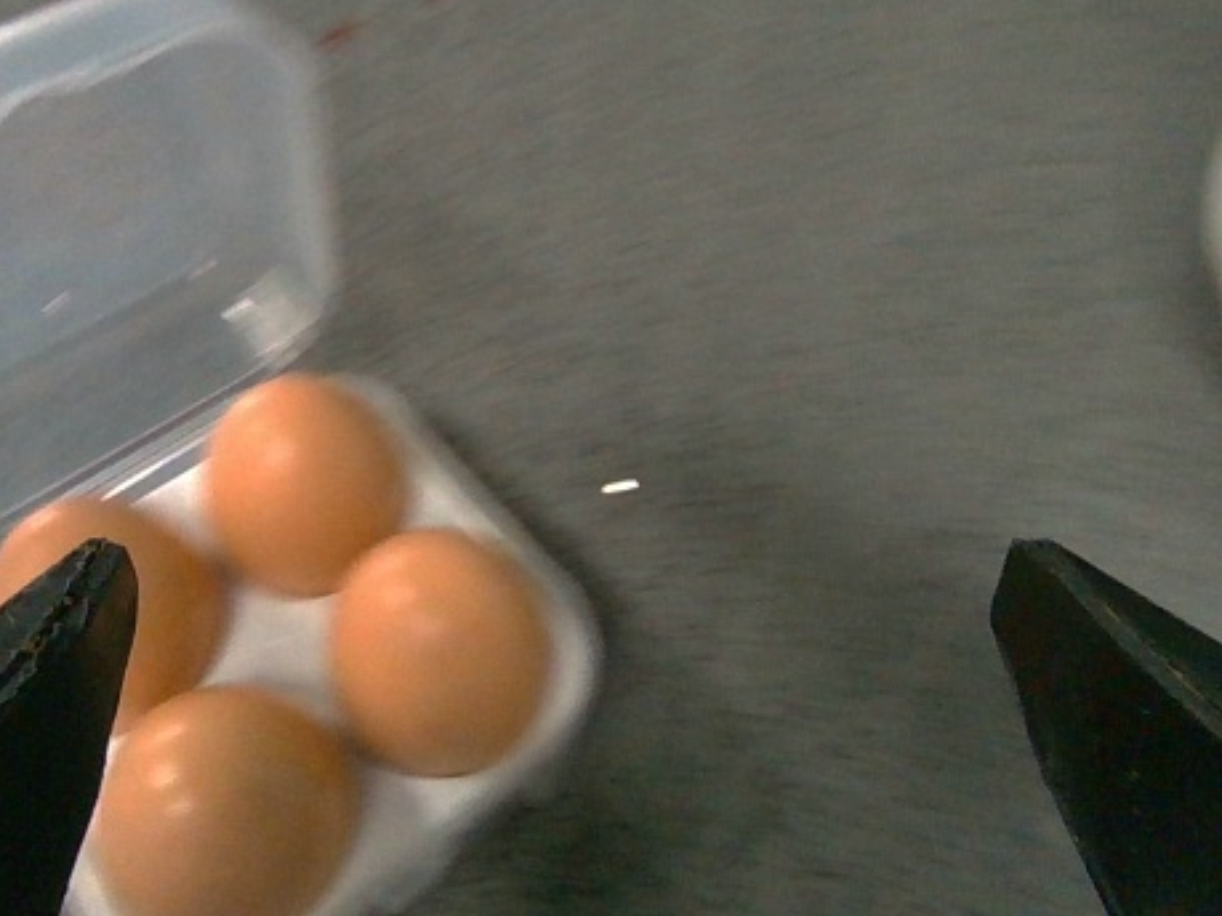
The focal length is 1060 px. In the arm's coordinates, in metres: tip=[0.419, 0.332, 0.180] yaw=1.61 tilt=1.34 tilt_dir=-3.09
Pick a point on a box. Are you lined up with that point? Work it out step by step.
Box: pixel (485, 800)
Where the gripper would land if it went straight down: below the image
Offset right in the image: about -0.009 m
Offset up in the image: about 0.020 m
Image right, in the arm's axes = (cos(yaw), sin(yaw)) = (cos(1.61), sin(1.61)) = (-0.039, 0.999)
Image up, in the arm's axes = (-sin(yaw), cos(yaw)) = (-0.999, -0.039)
Move = offset right * image right + offset up * image up = -0.009 * (-0.039, 0.999) + 0.020 * (-0.999, -0.039) = (-0.020, -0.010) m
Goal = tip + move = (0.419, 0.332) + (-0.020, -0.010) = (0.399, 0.322) m
Distance to move = sqrt((-0.020)^2 + (-0.010)^2) = 0.022 m
Lined up (within 0.02 m)? 0.022 >= 0.02, so no
